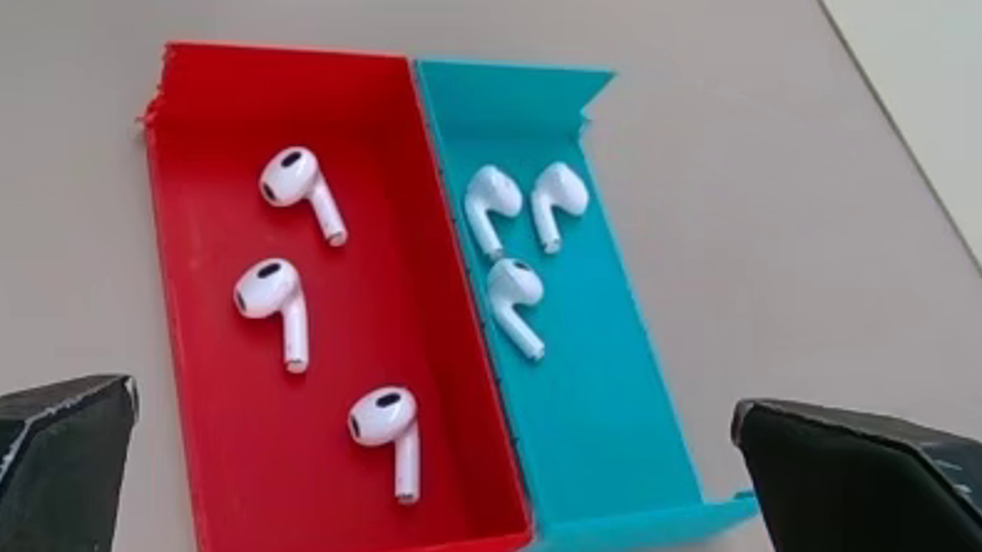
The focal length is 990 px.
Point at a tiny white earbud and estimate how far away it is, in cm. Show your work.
Location: (560, 190)
Edges: (537, 231), (575, 173)
Size in the image = sqrt((575 - 537)^2 + (231 - 173)^2) = 69 px
True size ≈ 2.3 cm
Distance from the camera = focal length * true size / size in the image = 990 * 2.3 / 69 = 33.0 cm
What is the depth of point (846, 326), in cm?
33.3
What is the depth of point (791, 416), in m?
0.094
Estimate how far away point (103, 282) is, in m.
0.262
